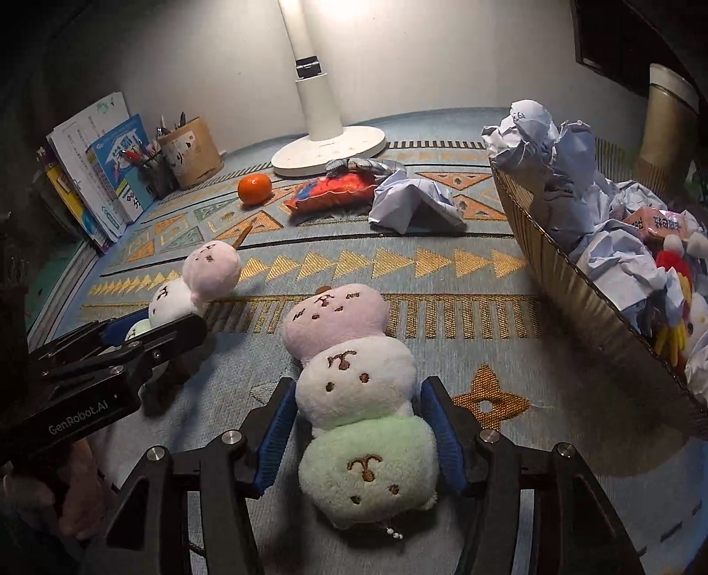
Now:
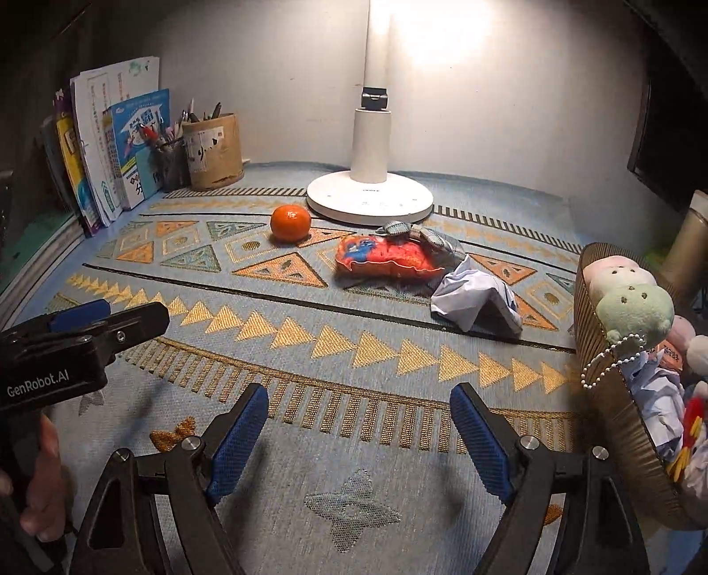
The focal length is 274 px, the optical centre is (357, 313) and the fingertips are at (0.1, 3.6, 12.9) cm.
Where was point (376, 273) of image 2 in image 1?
[319, 205]
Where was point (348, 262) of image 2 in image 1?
[294, 203]
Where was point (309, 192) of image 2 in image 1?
[273, 162]
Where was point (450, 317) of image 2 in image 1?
[386, 224]
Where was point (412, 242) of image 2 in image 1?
[350, 173]
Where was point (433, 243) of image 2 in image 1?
[362, 166]
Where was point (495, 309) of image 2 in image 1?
[432, 209]
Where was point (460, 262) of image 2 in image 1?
[390, 176]
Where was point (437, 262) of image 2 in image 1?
[371, 182]
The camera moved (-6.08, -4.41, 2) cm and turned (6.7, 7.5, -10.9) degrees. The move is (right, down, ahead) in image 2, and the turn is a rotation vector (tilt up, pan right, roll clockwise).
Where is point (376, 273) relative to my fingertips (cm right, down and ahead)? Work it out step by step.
In image 1: (319, 205)
Lens distortion: small
Without the rotation = (319, 205) rotated by (-6.7, -7.5, 10.9) degrees = (302, 230)
Parallax in x = 302 - 376 = -74 px
Pixels from centre = 302 - 357 = -55 px
Depth = (focal length × move right - pixels from centre × move ahead) / parallax = (274 × (-6.08) - (-55) × 2) / (-74) = (-1665.92 - (-110)) / (-74) = -1555.92 / (-74) = 21.0 cm
Right of the camera = (x - centre x) × depth / focal length = (376 - 357) × 21.0 / 274 = 1.5 cm
Down from the camera = (y - centre y) × depth / focal length = (273 - 313) × 21.0 / 274 = -3.1 cm
From the fingertips = (right, down, depth) - fingertips = (1.5, -3.1, 21.0) - (0.1, 3.6, 12.9) = (1.4, -6.7, 8.1) cm
Between the fingers? no
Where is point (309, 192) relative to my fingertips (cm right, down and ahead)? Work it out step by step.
In image 1: (273, 162)
Lens distortion: too large to triangulate
Depth by eye ≈ 30.3 cm
Right of the camera ≈ -5.8 cm
Down from the camera ≈ -14.6 cm
From the fingertips = (right, down, depth) - fingertips = (-5.8, -14.6, 30.3) - (0.1, 3.6, 12.9) = (-5.9, -18.2, 17.4) cm
Between the fingers? no
